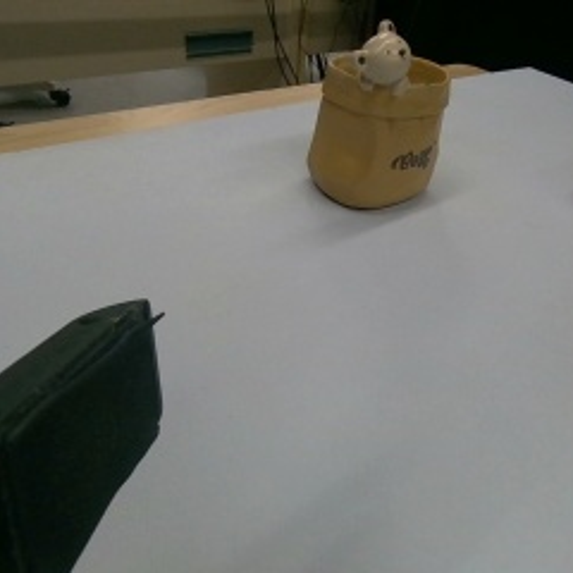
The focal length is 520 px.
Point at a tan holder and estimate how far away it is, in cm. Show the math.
Location: (373, 149)
Endpoints: (319, 120), (437, 142)
Apparent size = sqrt((437 - 319)^2 + (142 - 120)^2) = 120 px
True size ≈ 7.3 cm
Distance = focal length * true size / apparent size = 520 * 7.3 / 120 = 31.6 cm
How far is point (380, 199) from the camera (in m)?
0.32
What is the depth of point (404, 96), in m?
0.29
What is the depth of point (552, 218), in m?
0.35
